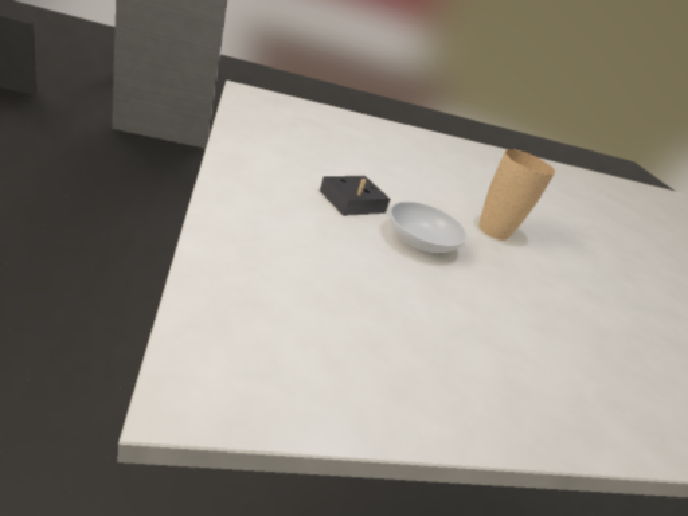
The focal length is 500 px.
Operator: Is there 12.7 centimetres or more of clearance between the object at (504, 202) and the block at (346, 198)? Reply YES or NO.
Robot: YES.
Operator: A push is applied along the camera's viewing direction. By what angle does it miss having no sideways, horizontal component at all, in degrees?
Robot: About 58°.
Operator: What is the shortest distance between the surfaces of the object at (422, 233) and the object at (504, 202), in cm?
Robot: About 9.1 centimetres.
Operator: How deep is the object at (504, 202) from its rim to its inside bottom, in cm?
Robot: About 14.8 centimetres.
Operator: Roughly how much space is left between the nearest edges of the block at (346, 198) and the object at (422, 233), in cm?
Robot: About 2.1 centimetres.
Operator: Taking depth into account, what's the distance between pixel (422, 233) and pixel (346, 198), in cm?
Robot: About 15.2 centimetres.
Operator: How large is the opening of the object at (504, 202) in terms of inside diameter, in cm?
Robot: About 9.3 centimetres.
